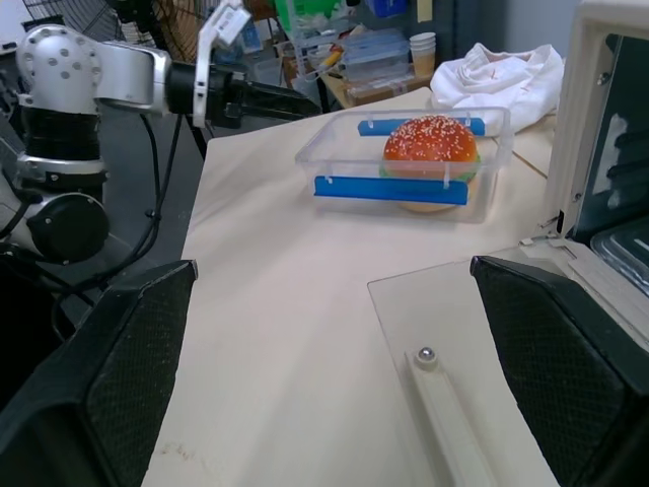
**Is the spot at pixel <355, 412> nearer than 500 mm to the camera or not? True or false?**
True.

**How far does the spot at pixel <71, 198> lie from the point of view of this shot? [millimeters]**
The spot at pixel <71, 198> sits about 341 mm away.

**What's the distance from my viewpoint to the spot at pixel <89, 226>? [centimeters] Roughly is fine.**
About 35 cm.

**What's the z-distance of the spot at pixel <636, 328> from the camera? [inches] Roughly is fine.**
About 8 in.

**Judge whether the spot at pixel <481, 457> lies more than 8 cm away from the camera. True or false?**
True.

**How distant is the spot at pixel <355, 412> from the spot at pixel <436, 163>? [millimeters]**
About 211 mm.

